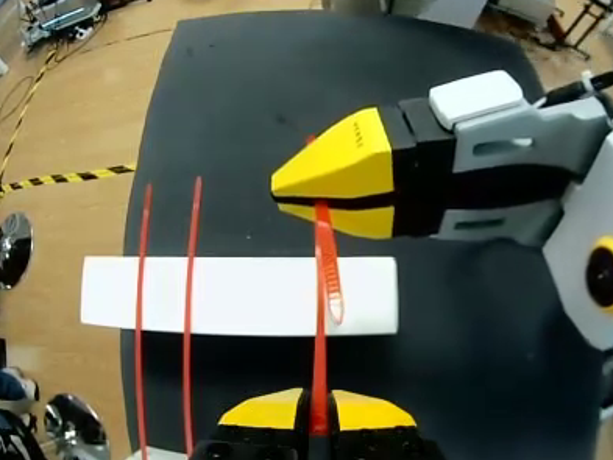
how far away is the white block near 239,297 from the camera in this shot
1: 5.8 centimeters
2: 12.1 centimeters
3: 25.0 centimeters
3
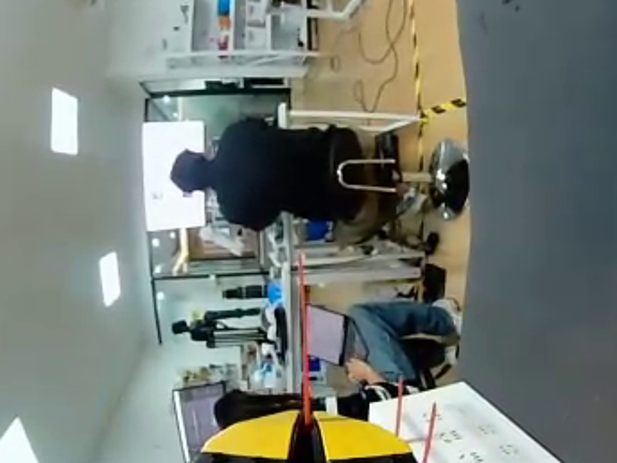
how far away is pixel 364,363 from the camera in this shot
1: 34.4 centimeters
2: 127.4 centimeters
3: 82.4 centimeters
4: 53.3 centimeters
2
